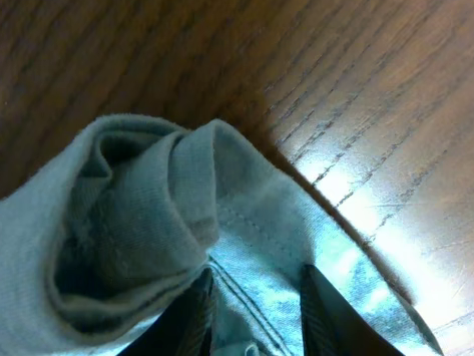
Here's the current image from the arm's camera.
The cloth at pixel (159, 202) sits 0.042 meters from the gripper's fingertips.
